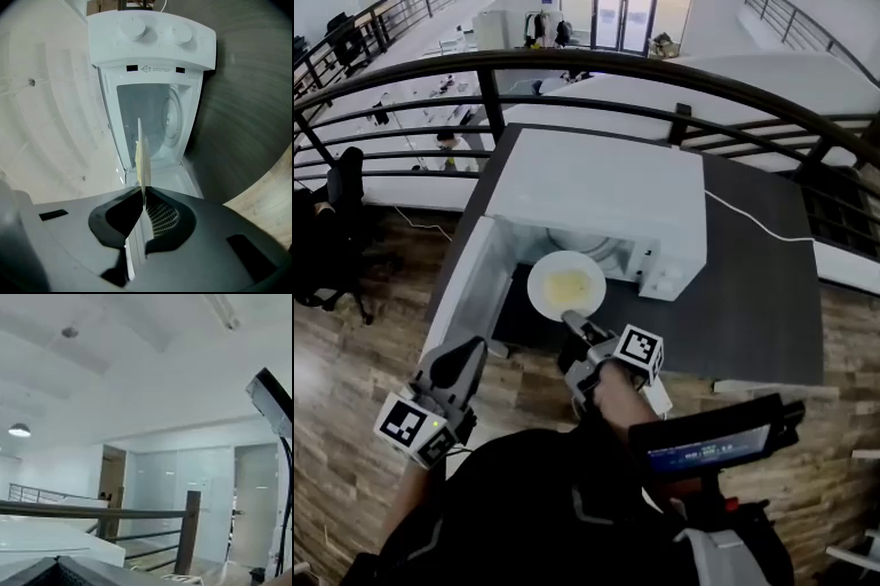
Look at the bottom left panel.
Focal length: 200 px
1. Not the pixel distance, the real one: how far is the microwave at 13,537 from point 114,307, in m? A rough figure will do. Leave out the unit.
3.2
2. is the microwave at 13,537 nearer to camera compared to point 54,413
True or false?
true
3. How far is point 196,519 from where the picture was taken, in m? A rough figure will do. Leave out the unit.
2.9
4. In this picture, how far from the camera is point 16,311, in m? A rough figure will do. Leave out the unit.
2.5
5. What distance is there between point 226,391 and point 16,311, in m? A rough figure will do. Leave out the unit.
3.5
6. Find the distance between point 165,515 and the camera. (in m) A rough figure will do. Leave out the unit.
2.3
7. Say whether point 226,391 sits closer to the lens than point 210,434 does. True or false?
true
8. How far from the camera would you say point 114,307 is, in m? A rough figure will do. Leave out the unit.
2.7
